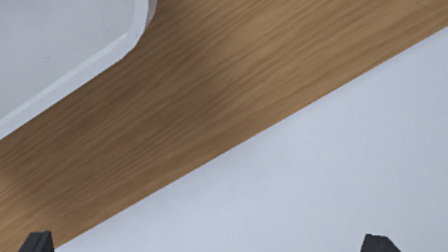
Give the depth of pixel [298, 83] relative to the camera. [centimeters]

It's 27.2 centimeters away.

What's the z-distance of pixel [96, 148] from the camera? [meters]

0.270 meters.

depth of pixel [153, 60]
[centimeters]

Maybe 25.3 centimeters.

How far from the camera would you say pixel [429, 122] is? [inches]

Roughly 11.7 inches from the viewpoint.

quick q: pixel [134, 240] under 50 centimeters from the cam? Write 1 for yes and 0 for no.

1

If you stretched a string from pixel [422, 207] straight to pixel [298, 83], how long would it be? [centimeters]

Just about 15.6 centimeters.

